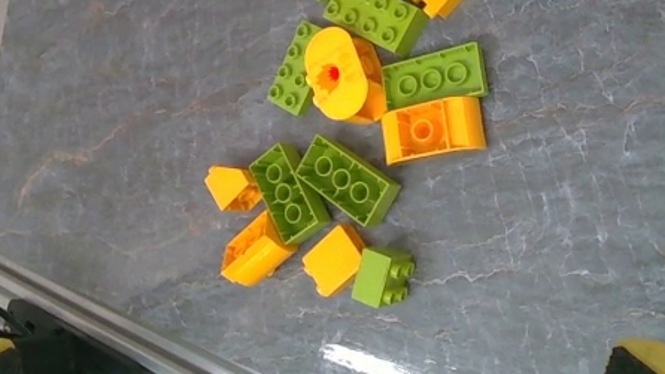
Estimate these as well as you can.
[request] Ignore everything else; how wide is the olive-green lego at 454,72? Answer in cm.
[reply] About 3 centimeters, judging by the image.
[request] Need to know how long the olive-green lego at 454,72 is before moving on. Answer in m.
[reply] Around 0.07 meters, longest side.
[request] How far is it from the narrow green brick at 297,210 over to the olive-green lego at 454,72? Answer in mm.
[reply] Straight line: 139 millimeters.
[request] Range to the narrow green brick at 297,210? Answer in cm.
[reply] It's about 40 centimeters away.
